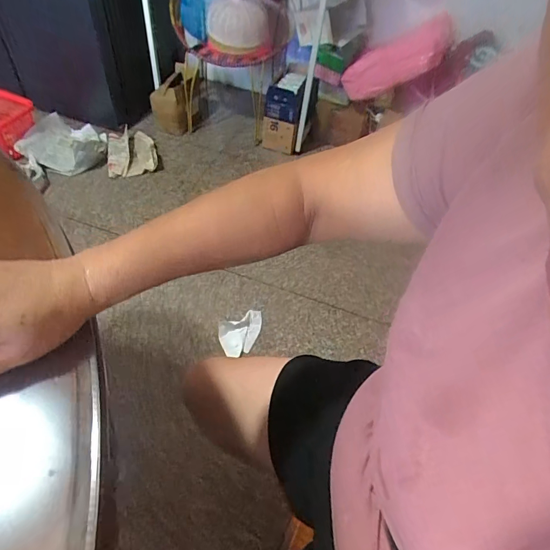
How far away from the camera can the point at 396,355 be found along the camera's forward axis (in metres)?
0.267

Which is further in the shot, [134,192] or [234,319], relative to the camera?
[134,192]

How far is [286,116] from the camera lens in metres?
1.502

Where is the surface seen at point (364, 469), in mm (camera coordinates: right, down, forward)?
(75, 163, 333)

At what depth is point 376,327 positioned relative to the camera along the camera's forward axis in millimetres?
1210

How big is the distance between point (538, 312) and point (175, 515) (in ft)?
2.989

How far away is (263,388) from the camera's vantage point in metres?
0.583

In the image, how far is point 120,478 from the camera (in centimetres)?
88.5

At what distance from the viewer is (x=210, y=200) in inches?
13.19

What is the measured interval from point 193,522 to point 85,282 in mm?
778

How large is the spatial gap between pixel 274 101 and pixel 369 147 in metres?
1.258

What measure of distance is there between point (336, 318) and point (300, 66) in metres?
0.892

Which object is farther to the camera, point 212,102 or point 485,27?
point 212,102

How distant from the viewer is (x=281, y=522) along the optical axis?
867 millimetres

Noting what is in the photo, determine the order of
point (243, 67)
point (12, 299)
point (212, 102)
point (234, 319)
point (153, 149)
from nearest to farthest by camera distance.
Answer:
point (12, 299) < point (234, 319) < point (243, 67) < point (153, 149) < point (212, 102)

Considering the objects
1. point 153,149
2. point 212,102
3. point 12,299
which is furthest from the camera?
point 212,102

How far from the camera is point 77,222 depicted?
53.08 inches

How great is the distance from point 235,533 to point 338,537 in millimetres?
647

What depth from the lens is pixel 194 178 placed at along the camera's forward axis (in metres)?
1.642

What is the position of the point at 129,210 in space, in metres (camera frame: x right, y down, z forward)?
(-0.525, -0.232, 1.439)

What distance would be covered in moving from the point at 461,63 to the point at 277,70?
64.8 cm

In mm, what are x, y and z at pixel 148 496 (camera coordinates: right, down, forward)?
(-280, 491, 882)
